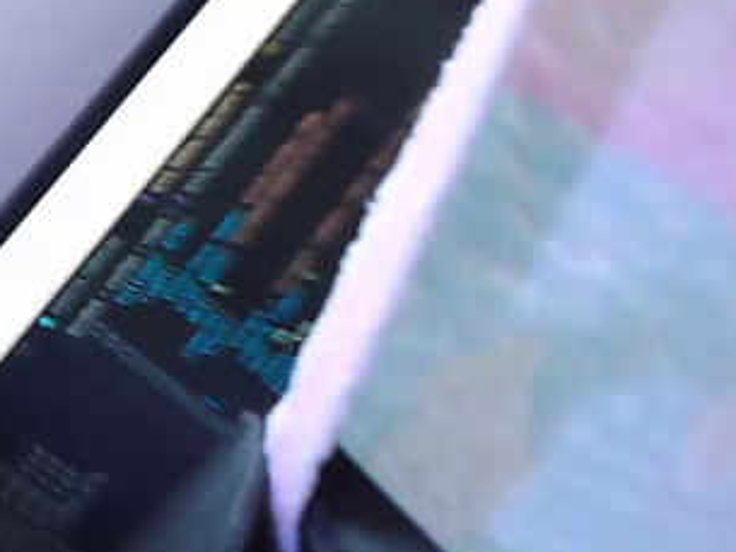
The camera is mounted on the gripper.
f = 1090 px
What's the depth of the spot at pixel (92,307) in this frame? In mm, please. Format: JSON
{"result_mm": 327}
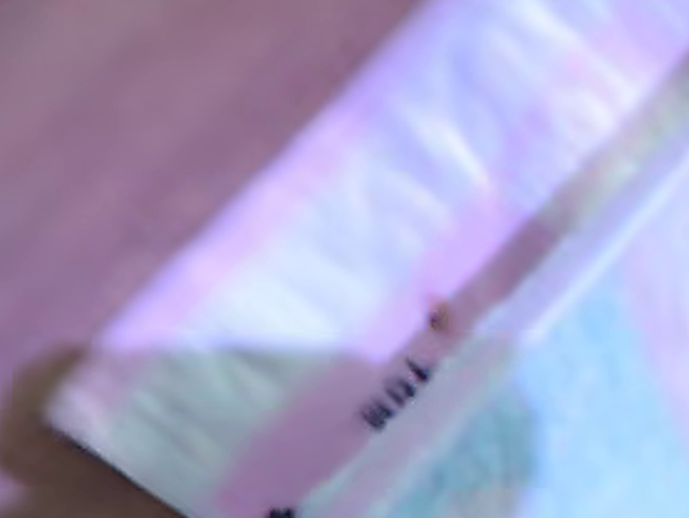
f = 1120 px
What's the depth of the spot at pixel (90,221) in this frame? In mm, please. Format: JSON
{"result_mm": 266}
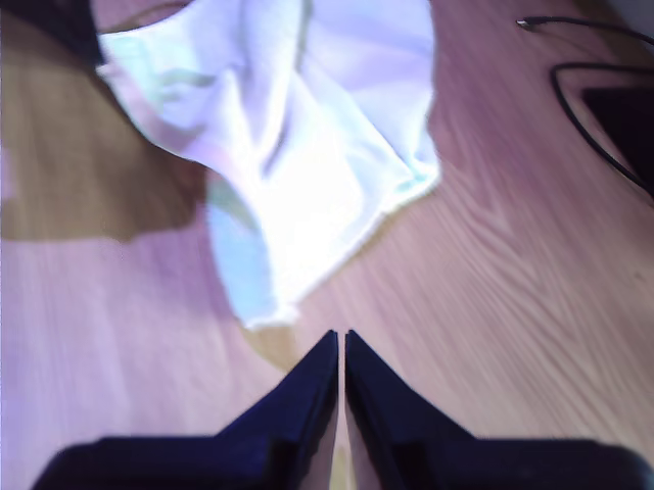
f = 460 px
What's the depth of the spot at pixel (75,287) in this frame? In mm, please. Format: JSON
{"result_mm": 210}
